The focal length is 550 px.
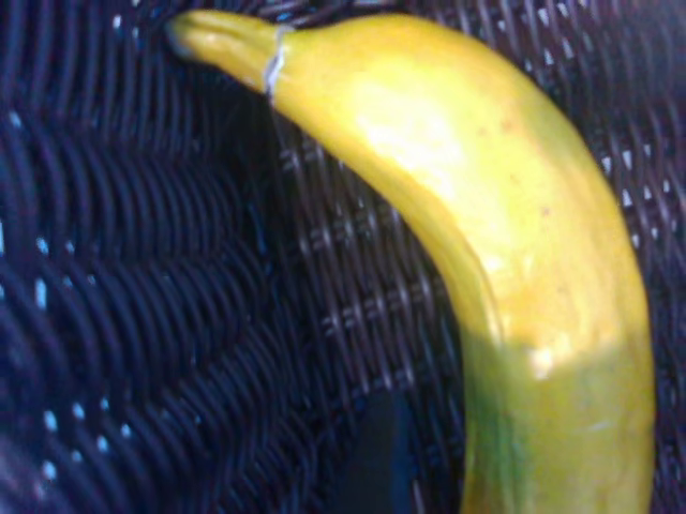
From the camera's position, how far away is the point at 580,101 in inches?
5.41

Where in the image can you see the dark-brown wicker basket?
(162, 322)

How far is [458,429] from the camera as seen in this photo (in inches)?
5.43

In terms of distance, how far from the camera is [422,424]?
137mm

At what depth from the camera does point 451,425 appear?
5.43 inches

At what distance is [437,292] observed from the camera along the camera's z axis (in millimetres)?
138

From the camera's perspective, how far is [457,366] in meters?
0.138

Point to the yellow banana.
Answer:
(482, 214)

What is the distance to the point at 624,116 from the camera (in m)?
0.138

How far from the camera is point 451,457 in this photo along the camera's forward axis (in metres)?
0.138
